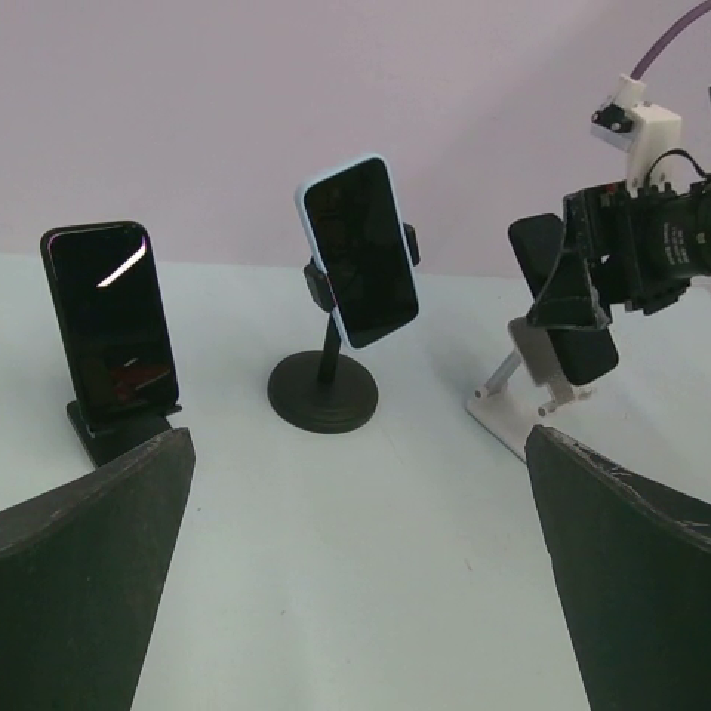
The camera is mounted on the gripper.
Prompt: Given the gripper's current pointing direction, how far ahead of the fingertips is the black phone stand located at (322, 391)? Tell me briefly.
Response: That'd be 26.0 cm.

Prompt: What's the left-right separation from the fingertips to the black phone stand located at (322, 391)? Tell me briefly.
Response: Just about 3.9 cm to the left.

